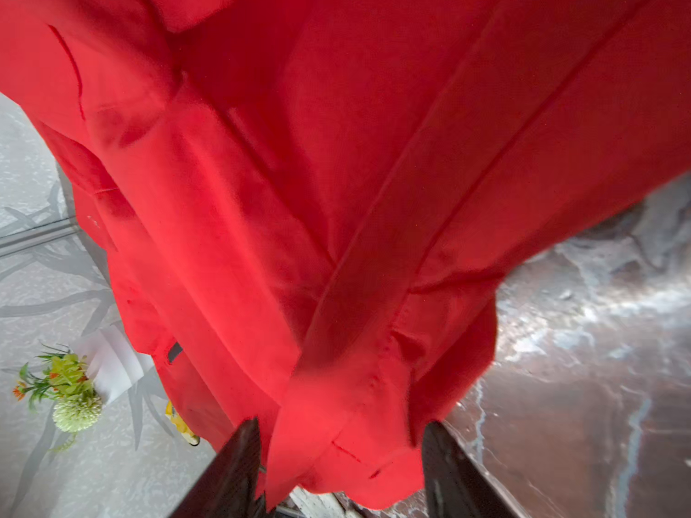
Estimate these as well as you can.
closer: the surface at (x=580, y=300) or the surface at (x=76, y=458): surface at (x=580, y=300)
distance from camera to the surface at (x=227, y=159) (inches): 4.3
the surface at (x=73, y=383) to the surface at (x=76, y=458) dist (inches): 9.9
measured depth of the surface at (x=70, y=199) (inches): 25.9
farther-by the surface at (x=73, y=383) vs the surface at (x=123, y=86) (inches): 14.8
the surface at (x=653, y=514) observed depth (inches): 5.2
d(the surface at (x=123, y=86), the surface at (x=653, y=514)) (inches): 10.4
